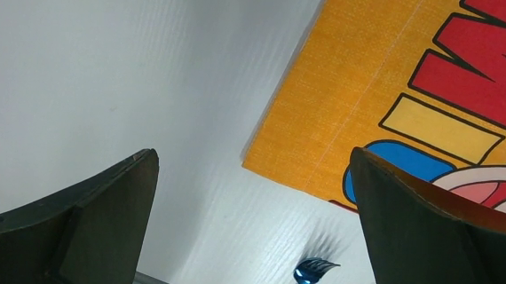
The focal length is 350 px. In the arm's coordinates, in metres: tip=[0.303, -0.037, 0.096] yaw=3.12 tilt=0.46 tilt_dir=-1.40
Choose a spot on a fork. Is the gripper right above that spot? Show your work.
Fork: at (310, 271)
Where the gripper would land: (265, 90)
Error right in the picture ≈ 0.039 m
Error up in the picture ≈ -0.162 m
Picture right, in the arm's axes = (cos(yaw), sin(yaw)) = (cos(3.12), sin(3.12)) = (-1.000, 0.022)
Picture up, in the arm's axes = (-sin(yaw), cos(yaw)) = (-0.022, -1.000)
Move = error right · picture right + error up · picture up = 0.039 · (-1.000, 0.022) + (-0.162) · (-0.022, -1.000) = (-0.035, 0.163) m
Goal = tip + move = (0.303, -0.037) + (-0.035, 0.163) = (0.268, 0.126) m
Distance to move = √((-0.035)² + 0.163²) = 0.167 m
Lined up (within 0.02 m)? 0.167 ≥ 0.02, so no
